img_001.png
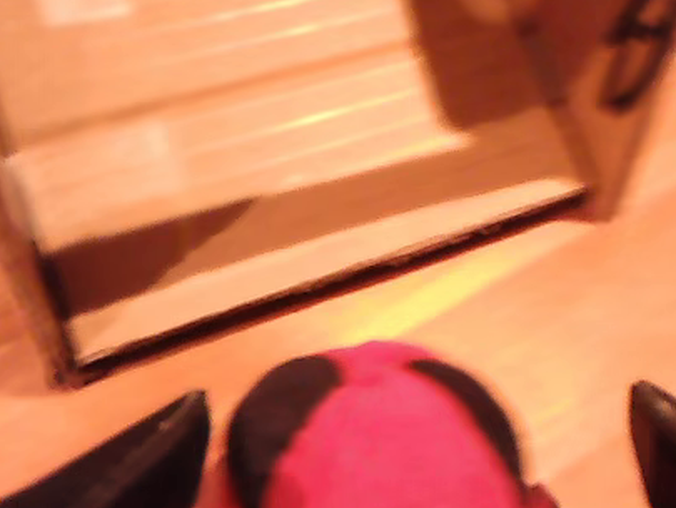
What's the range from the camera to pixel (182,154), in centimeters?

Approximately 17.8 cm.

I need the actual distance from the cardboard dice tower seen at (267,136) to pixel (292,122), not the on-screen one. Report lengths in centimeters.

Approximately 0.7 cm.

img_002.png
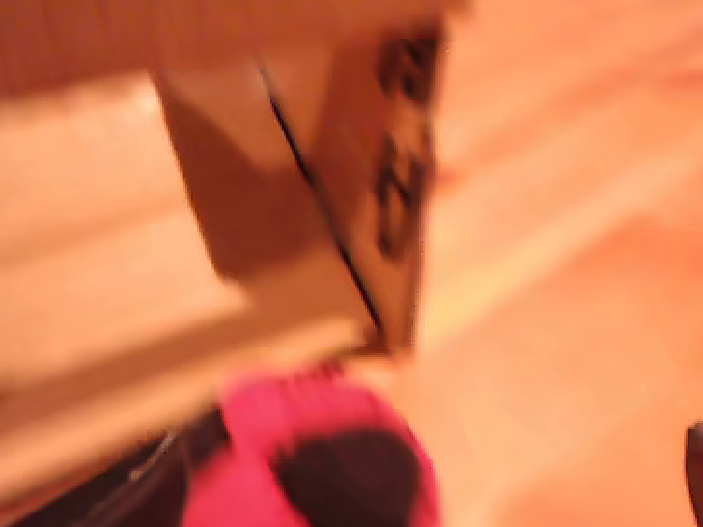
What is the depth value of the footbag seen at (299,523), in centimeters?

Approximately 16.2 cm.

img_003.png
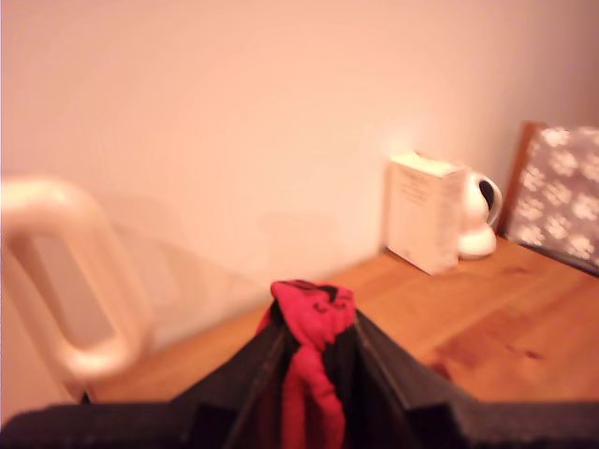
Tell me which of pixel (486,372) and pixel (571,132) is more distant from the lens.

Pixel (571,132).

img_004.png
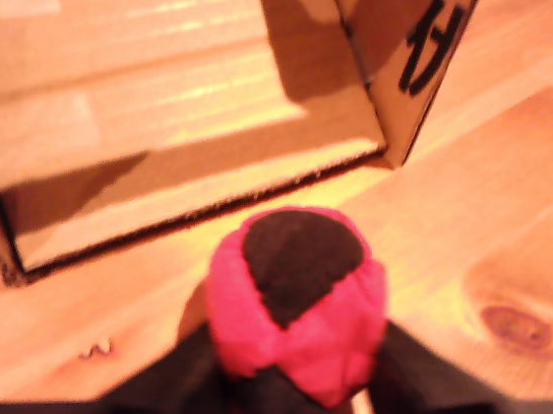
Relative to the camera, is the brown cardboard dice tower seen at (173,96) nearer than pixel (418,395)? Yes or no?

No.

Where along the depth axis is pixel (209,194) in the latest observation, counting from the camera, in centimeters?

Approximately 16.0 cm.

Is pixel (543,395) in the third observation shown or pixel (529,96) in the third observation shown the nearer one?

Pixel (543,395) in the third observation shown.

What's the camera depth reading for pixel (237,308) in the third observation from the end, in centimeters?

Approximately 22.9 cm.

